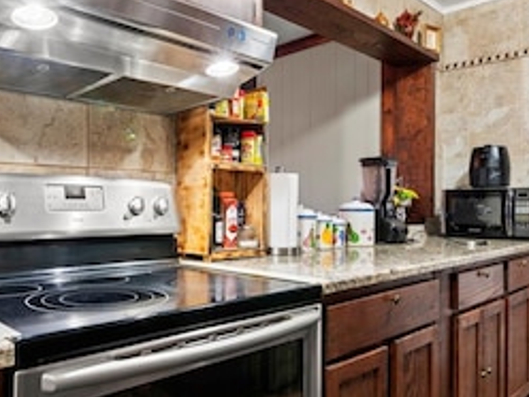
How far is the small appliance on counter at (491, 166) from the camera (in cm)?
287.5
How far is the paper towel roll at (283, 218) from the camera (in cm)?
185.7
